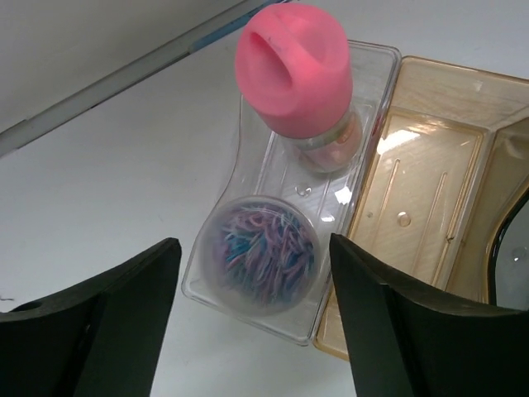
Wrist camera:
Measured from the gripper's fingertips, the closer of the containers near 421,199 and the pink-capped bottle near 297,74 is the pink-capped bottle.
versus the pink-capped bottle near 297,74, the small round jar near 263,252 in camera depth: farther
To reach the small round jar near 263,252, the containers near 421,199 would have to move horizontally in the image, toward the left.
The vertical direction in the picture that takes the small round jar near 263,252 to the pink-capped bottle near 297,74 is up.
